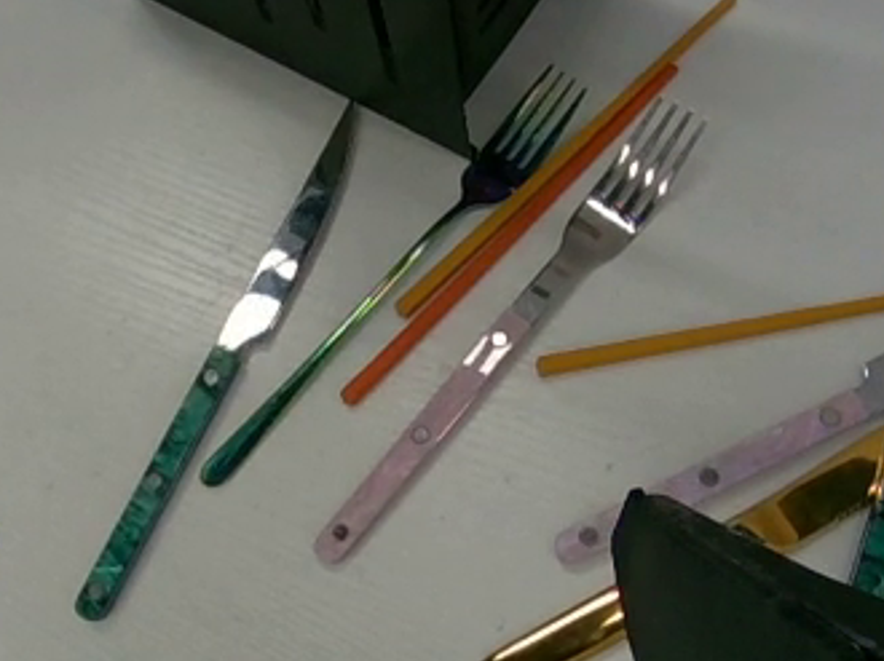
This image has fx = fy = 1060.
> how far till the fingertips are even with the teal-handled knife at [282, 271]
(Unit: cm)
~22.4 centimetres
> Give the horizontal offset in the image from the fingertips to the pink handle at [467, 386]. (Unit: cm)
Right: 6.2 centimetres
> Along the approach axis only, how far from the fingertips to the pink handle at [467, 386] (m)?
~0.167 metres
